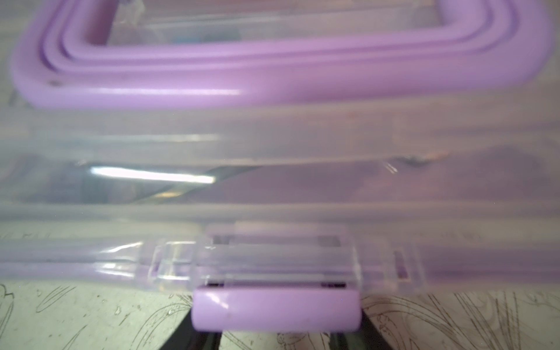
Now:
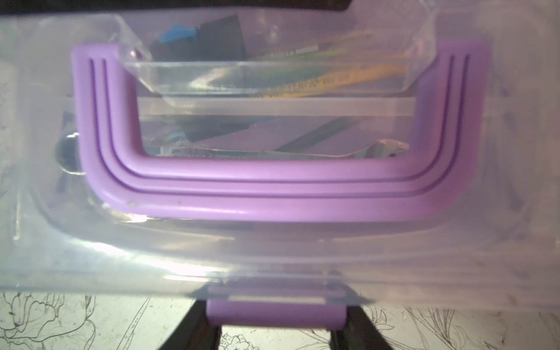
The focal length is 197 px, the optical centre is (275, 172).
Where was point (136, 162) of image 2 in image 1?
moved
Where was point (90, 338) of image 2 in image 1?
out of view
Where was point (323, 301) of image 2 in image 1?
moved
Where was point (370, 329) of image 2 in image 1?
on the gripper
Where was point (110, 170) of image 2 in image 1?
moved
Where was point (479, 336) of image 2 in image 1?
out of view
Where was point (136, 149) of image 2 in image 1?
moved
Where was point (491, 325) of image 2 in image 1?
out of view
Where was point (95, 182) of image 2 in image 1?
moved
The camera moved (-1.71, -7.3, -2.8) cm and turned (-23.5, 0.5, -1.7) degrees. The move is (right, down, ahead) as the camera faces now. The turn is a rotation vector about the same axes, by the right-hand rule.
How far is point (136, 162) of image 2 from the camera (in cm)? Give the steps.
In image 1: it moved, so can't triangulate
Depth ≈ 5.8 cm
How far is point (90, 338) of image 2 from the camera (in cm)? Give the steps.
In image 1: out of view, so can't triangulate
Depth ≈ 18.0 cm
